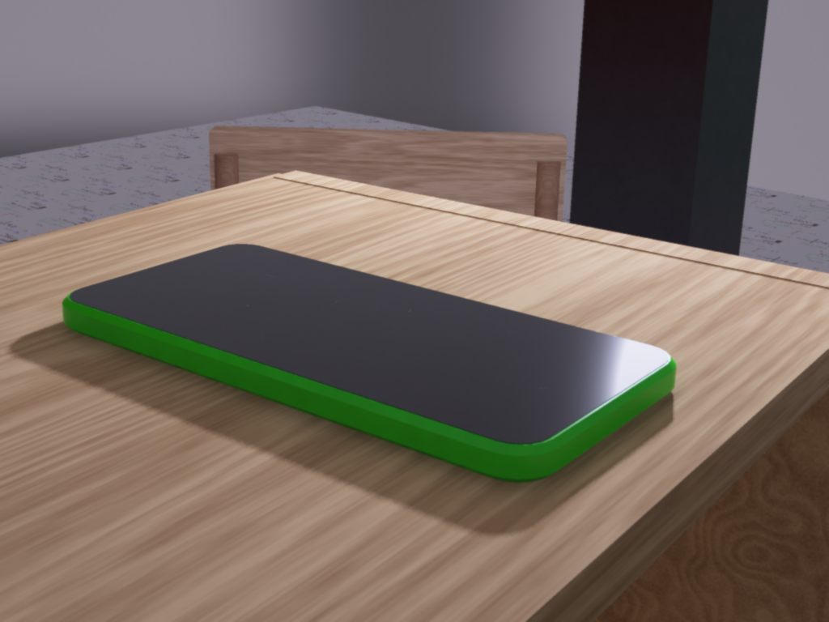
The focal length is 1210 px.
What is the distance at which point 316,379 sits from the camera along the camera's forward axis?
10.34 inches

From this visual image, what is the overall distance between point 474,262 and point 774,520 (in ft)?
0.42

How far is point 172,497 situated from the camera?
0.749 ft

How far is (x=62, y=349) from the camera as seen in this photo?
0.30 meters

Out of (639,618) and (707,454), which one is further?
(639,618)

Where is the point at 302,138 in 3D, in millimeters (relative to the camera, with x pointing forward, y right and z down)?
(1420, -131, -203)

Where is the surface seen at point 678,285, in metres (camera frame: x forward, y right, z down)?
(0.357, 0.078, -0.008)

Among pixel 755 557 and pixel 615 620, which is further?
pixel 615 620

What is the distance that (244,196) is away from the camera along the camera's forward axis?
1.464 feet

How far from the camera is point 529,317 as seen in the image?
11.96 inches

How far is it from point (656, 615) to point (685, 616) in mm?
11

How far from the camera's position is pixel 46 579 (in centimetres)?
20.1

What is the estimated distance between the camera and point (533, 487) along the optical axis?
0.772 feet

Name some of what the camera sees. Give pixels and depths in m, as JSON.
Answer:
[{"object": "phone", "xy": [382, 355], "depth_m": 0.277}]

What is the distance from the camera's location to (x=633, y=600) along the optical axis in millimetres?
428

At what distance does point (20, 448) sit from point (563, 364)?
11.8 cm

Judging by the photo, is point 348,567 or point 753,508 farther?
point 753,508

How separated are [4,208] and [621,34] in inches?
90.39
